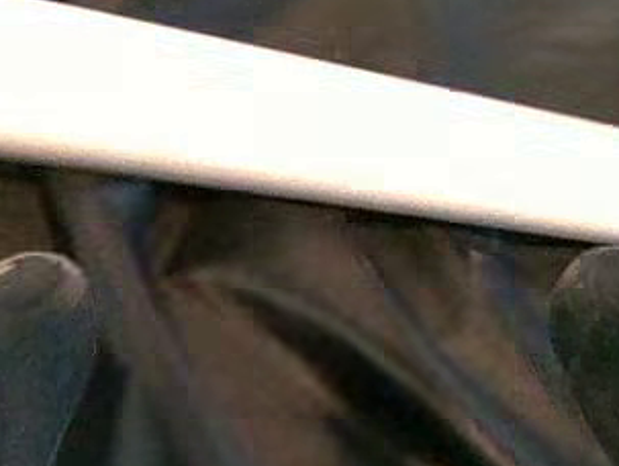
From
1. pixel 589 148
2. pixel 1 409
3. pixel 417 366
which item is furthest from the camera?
pixel 589 148

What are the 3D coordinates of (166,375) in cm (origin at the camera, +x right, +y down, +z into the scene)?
(-2.5, 2.5, 14.5)

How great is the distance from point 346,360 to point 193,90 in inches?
2.49

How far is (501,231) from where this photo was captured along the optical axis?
0.641 feet

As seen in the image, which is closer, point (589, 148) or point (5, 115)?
point (5, 115)

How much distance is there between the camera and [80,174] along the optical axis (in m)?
0.17

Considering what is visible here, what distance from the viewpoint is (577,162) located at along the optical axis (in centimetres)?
19.5

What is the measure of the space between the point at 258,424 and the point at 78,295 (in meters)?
0.06

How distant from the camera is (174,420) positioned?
13.9 centimetres

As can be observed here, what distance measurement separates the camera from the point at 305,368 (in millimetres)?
154

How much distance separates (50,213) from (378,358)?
0.07m

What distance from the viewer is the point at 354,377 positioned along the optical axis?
15.6 cm

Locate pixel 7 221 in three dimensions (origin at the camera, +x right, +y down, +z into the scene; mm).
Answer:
(-58, -2, 158)

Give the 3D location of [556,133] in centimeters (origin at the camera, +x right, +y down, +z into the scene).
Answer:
(5.6, -2.3, 19.5)

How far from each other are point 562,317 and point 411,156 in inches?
3.28

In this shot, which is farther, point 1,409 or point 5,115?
point 5,115

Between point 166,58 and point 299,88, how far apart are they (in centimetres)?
2.8

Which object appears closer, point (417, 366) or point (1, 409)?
point (1, 409)

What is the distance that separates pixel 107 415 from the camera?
137mm

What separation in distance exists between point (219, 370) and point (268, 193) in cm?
4.6

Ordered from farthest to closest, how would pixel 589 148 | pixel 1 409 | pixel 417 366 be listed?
pixel 589 148 > pixel 417 366 > pixel 1 409

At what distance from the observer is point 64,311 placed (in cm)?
9.1

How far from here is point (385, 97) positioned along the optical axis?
0.18 m
